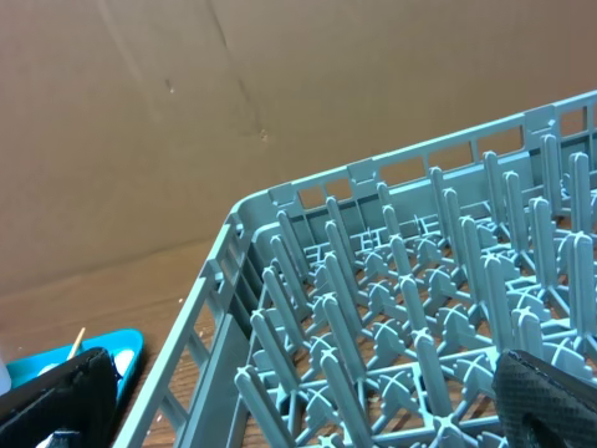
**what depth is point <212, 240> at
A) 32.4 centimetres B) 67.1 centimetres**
B

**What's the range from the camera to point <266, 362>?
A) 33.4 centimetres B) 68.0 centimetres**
A

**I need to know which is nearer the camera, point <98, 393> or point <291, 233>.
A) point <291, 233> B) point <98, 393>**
B

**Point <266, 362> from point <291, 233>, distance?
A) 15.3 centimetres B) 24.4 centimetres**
A

